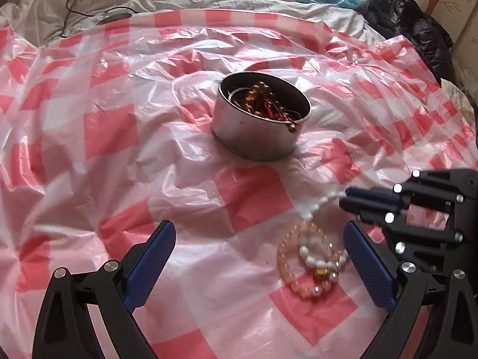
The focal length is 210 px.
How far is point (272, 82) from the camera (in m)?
0.242
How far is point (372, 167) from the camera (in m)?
0.241
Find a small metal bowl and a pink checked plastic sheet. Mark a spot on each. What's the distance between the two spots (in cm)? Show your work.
Small metal bowl: pixel (256, 139), depth ≈ 18.7 cm
Pink checked plastic sheet: pixel (101, 143), depth ≈ 15.0 cm
Difference in the image plane ≈ 13.9 cm
Depth difference = 18.7 - 15.0 = 3.7 cm
Straight-line distance = sqrt(difference in the image plane^2 + depth difference^2) = sqrt(13.9^2 + 3.7^2) = 14.4 cm
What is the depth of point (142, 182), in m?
0.159
